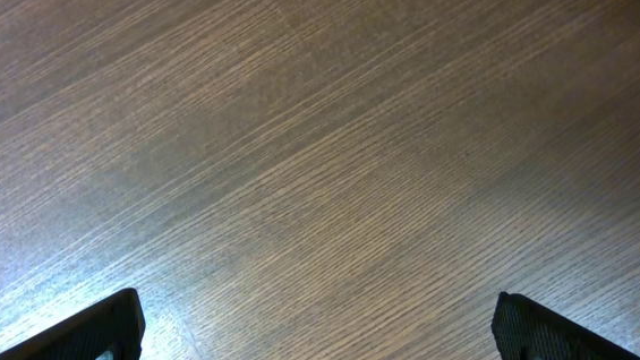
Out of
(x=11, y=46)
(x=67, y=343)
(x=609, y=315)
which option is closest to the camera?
(x=67, y=343)

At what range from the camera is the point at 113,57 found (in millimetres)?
258

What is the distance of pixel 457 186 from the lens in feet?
0.781

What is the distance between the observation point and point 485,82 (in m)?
0.241

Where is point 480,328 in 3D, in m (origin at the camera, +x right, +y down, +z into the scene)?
(0.102, 0.094, 0.231)

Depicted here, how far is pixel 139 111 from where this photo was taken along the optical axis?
0.834 ft

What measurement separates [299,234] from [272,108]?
0.285 ft

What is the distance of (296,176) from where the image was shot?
0.245 metres

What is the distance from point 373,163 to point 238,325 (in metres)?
0.137

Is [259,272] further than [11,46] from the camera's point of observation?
No

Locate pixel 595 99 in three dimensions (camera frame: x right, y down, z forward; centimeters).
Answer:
(18.2, -5.4, 23.6)

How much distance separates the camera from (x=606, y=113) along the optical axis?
0.235 meters

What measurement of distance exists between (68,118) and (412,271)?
257 millimetres

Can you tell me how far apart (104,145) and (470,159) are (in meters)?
0.248

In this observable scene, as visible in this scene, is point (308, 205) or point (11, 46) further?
point (11, 46)

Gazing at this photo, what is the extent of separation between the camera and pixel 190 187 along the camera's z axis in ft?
0.816

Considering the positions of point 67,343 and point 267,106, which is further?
point 267,106

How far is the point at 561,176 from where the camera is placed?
9.22 inches

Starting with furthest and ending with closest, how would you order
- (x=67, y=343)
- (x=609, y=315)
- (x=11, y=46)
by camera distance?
(x=11, y=46), (x=609, y=315), (x=67, y=343)

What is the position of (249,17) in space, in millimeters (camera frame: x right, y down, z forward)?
(-49, -114, 254)

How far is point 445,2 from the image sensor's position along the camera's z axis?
0.247 metres

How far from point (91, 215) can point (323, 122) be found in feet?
0.557

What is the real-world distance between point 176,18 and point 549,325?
0.276 metres
